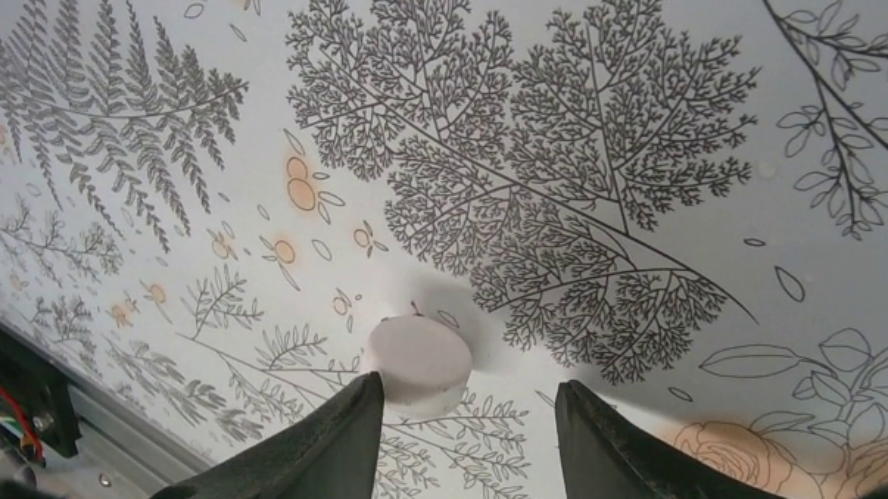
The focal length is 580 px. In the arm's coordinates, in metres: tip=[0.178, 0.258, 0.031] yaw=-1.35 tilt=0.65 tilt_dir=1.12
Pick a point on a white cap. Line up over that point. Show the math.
White cap: at (420, 365)
Spot straight below the gripper: (503, 354)
Error right in the image ≈ -0.017 m
Error up in the image ≈ 0.000 m
Image right, in the arm's axes = (cos(yaw), sin(yaw)) = (cos(-1.35), sin(-1.35)) = (0.219, -0.976)
Image up, in the arm's axes = (-sin(yaw), cos(yaw)) = (0.976, 0.219)
Move = error right × image right + error up × image up = -0.017 × (0.219, -0.976) + 0.000 × (0.976, 0.219) = (-0.004, 0.017) m
Target = tip + move = (0.178, 0.258) + (-0.004, 0.017) = (0.174, 0.275) m
Distance to move = √((-0.004)² + 0.017²) = 0.017 m
Lined up before the move (within 0.02 m)? 0.017 < 0.02, so yes
